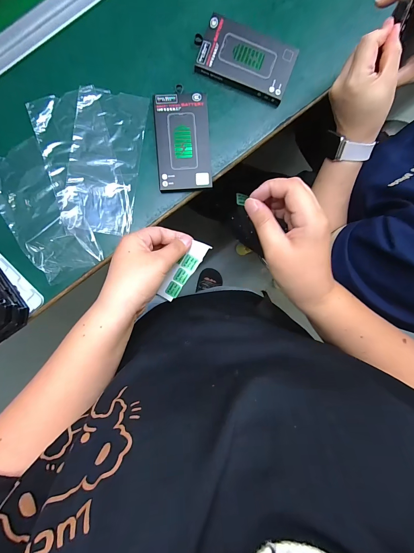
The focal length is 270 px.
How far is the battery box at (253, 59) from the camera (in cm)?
38.3
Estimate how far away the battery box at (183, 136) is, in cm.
38.6
